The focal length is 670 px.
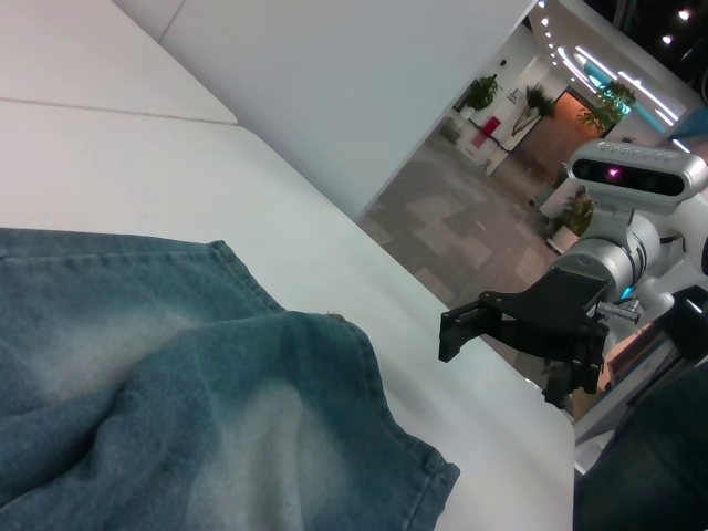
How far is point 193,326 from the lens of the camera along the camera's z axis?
1.467 ft

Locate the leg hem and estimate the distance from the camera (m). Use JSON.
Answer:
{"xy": [365, 444], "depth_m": 0.465}

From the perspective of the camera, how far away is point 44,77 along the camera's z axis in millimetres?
602

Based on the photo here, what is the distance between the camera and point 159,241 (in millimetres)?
495

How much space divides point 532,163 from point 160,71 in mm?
4570

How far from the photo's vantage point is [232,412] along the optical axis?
0.380 meters

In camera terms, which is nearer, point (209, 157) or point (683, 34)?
point (209, 157)

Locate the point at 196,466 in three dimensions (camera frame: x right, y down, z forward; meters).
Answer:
(-0.069, 0.091, 0.310)

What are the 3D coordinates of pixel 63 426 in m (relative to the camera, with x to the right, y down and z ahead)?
(-0.118, 0.066, 0.284)

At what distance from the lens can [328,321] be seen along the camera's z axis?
1.660ft

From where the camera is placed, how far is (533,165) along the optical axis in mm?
5070

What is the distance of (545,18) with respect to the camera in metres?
4.802

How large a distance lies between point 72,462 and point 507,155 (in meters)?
5.079

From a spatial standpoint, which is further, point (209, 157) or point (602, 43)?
point (602, 43)

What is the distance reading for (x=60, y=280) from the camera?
0.394 meters

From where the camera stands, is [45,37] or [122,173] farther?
[45,37]

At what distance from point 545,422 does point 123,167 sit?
509 mm

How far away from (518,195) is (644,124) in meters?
0.978
